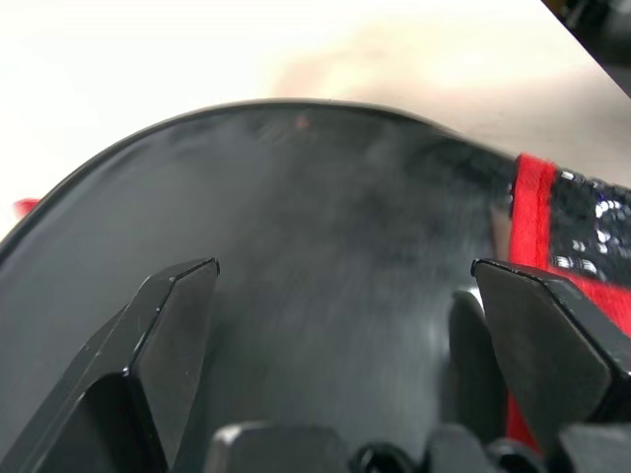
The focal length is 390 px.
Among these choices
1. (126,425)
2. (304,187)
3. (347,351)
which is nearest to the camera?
(126,425)

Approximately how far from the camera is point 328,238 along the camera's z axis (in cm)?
12.8

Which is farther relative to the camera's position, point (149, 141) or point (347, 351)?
point (149, 141)

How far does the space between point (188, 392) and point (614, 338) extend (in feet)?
0.26

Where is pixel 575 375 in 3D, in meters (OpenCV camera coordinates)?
(0.044, 0.024, 0.066)

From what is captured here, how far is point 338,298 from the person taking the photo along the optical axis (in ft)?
0.37

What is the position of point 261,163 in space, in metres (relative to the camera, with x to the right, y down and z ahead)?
(-0.022, -0.030, 0.154)

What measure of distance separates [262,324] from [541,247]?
0.08 meters

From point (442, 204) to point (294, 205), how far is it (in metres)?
0.05

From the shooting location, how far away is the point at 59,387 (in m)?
0.06

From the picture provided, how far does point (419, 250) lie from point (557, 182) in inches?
2.00

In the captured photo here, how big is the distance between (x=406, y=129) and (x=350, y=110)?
27mm

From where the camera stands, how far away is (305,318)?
0.11 m

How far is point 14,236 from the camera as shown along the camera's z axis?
136 millimetres

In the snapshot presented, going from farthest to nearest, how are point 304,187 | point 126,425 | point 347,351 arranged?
point 304,187, point 347,351, point 126,425

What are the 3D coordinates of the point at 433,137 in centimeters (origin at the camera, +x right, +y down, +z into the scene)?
(4.5, -4.0, 15.1)

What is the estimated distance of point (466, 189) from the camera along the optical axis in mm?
132

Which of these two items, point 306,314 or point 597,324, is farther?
point 306,314

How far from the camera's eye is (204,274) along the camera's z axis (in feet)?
0.30

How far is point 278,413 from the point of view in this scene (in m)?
0.09

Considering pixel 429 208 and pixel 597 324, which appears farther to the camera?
pixel 429 208

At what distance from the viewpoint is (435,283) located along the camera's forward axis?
0.373 ft

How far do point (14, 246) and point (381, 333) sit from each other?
129mm
